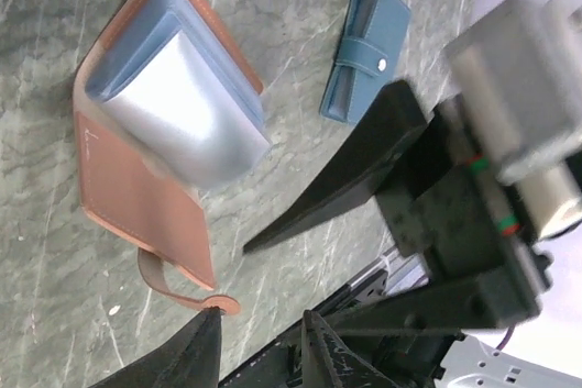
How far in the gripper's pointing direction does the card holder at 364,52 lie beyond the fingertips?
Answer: Roughly 11.1 in.
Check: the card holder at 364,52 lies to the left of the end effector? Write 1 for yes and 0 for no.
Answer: 0
